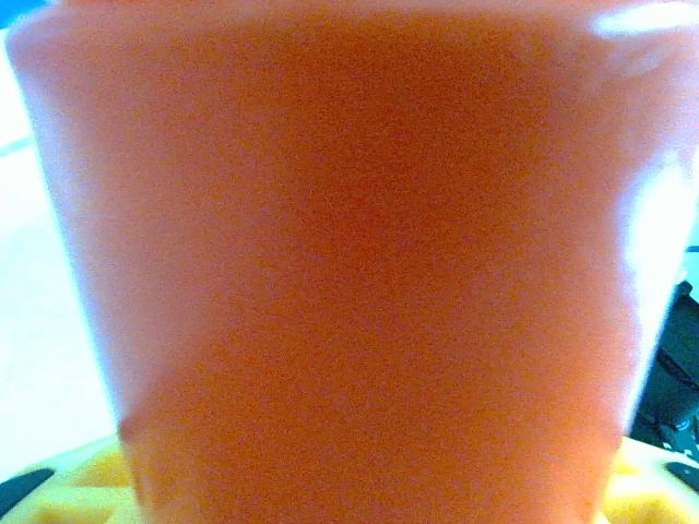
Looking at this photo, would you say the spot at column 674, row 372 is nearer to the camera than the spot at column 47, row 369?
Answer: no
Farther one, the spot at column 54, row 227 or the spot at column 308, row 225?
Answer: the spot at column 54, row 227
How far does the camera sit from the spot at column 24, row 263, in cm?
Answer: 39.1 centimetres
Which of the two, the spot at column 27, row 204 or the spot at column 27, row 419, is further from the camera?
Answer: the spot at column 27, row 204
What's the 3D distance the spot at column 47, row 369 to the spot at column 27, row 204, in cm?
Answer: 23.1 centimetres
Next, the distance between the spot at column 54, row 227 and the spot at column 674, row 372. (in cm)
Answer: 61.5 centimetres
